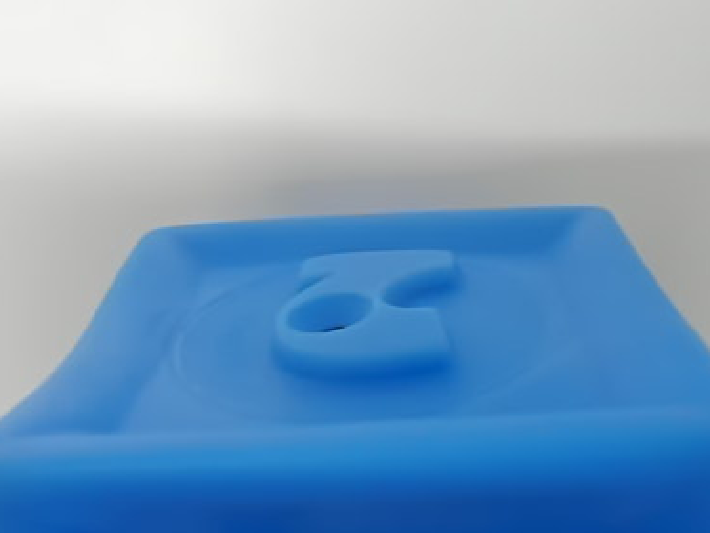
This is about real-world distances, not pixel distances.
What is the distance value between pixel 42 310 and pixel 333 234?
0.050 metres

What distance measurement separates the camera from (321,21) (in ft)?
0.380

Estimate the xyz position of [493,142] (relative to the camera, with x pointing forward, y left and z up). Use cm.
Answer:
(11.9, -1.7, 1.6)

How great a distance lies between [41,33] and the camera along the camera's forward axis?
11.8 centimetres

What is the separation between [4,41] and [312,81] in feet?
0.122

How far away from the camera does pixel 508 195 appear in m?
0.121

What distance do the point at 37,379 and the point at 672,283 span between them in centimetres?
8.5

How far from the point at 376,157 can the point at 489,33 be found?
0.067 feet

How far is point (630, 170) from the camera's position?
0.393 feet

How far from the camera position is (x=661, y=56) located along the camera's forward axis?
4.53 inches

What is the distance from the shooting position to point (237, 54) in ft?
0.386

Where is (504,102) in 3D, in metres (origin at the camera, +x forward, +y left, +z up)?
(0.118, -0.018, 0.020)

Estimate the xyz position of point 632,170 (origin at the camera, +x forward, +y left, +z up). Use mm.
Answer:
(120, -35, 12)

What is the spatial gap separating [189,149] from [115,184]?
0.011 m

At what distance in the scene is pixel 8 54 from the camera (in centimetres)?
11.9

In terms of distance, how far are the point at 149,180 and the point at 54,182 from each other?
0.012 m

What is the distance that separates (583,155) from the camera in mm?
119

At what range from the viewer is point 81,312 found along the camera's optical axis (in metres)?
0.130
